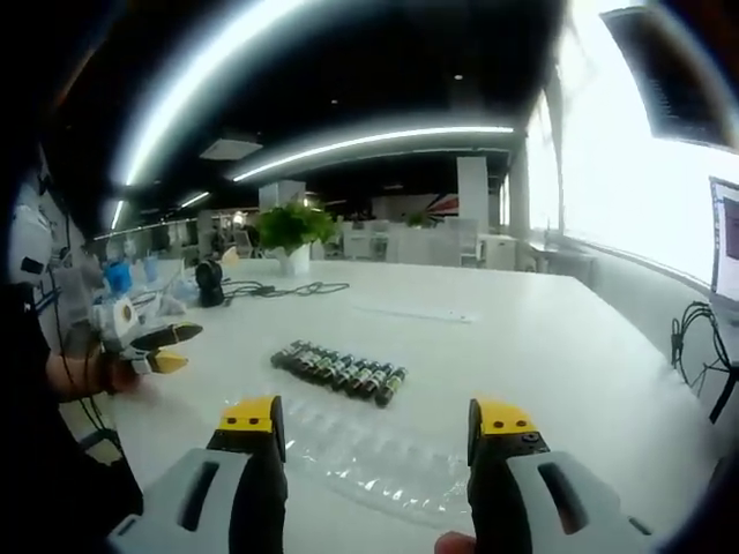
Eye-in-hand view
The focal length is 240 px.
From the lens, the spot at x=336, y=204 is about 5.28 m away.
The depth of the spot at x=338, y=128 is 3.27 m.
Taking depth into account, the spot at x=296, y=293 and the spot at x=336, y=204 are 4.97 m apart.
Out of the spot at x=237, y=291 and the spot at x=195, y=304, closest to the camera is the spot at x=195, y=304.
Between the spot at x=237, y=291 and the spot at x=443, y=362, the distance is 0.73 m.
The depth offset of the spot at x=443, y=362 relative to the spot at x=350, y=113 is -2.49 m.
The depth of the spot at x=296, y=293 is 0.72 m.
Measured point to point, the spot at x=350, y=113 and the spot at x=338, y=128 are 0.49 m apart.
